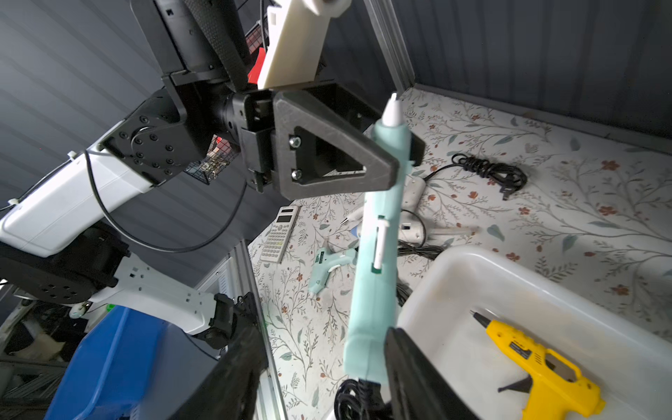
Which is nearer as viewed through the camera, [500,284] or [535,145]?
[500,284]

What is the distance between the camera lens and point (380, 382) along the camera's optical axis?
0.111 m

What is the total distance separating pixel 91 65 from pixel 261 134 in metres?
0.578

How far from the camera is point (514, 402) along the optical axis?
28.9cm

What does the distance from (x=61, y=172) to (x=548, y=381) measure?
55.9cm

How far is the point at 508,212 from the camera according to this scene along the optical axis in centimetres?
40.4

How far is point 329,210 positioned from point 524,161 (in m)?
0.430

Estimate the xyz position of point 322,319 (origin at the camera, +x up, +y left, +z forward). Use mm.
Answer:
(-222, 6, 496)

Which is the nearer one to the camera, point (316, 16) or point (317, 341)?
point (316, 16)

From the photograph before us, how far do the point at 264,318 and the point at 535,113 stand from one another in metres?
0.736

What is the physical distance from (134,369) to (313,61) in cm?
90.7

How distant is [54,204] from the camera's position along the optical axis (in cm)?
23.9

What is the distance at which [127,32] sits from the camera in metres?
0.470

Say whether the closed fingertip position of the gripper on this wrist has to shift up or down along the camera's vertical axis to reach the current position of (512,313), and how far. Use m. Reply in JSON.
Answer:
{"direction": "down", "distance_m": 0.081}

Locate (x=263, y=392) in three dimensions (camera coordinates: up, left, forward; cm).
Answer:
(-35.6, 12.7, 48.1)

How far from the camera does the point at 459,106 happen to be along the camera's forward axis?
22.94 inches

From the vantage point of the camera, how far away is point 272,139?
15.4 centimetres

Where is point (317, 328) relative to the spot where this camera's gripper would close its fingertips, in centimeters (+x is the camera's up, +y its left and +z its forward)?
(-18.8, 1.7, 39.7)

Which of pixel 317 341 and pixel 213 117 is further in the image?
pixel 317 341

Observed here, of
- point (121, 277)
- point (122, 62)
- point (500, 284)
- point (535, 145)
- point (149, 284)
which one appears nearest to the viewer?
point (500, 284)

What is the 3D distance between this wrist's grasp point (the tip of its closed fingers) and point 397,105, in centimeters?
11.9

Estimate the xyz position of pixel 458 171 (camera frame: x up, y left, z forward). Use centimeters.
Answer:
(6.8, -28.1, 49.6)

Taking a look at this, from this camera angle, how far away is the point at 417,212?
501 mm

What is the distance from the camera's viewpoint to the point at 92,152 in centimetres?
22.2

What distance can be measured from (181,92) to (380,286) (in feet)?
0.698

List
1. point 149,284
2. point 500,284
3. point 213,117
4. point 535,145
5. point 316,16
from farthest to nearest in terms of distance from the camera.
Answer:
point 535,145 > point 149,284 > point 500,284 > point 213,117 > point 316,16

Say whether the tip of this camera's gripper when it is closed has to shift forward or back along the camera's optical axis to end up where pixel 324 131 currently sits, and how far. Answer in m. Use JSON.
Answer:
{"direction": "forward", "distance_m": 0.039}
